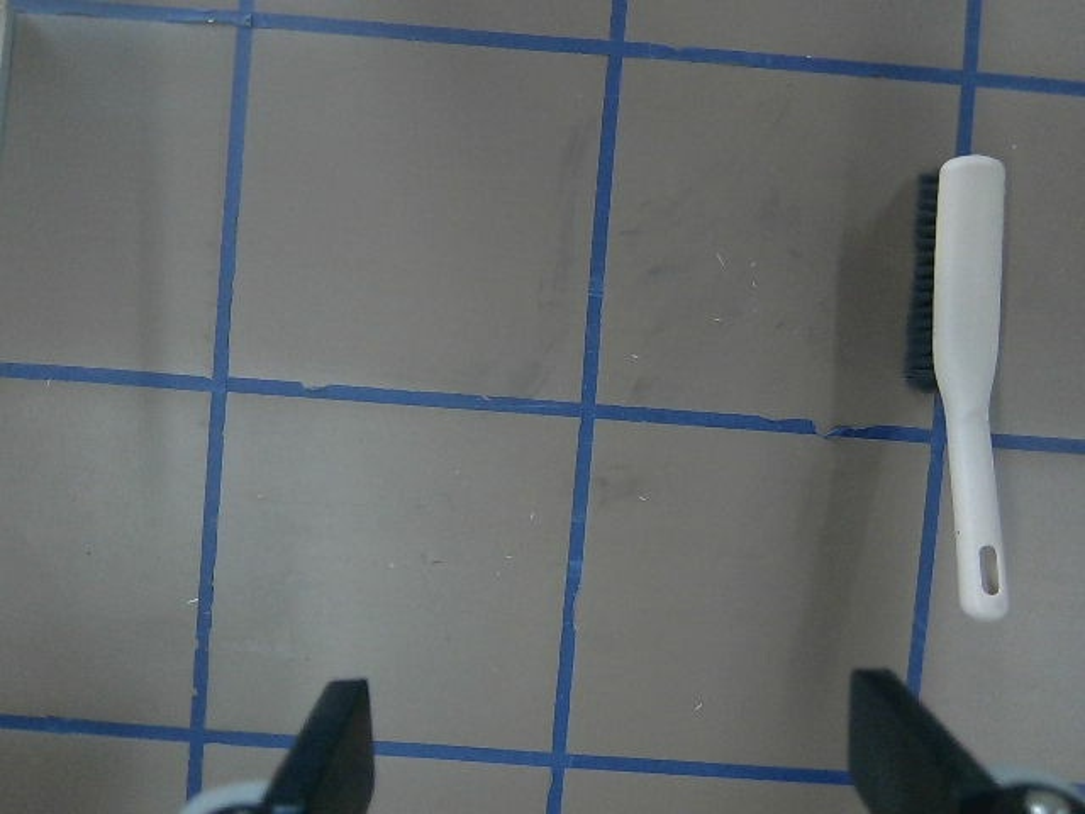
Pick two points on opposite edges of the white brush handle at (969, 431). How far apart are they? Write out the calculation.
True size: about 26.9 cm
Edge pixels: (968, 156), (970, 614)
Size in the image = sqrt((970 - 968)^2 + (614 - 156)^2) = 458 px
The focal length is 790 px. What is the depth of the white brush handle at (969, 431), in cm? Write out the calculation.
Depth = focal length * true size / size in the image = 790 * 26.9 / 458 = 46.4 cm
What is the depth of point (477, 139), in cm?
51.3
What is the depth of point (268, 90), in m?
0.51
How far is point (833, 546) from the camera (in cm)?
53.0
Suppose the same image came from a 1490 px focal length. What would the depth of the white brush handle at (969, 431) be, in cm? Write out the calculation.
Depth = focal length * true size / size in the image = 1490 * 26.9 / 458 = 87.5 cm
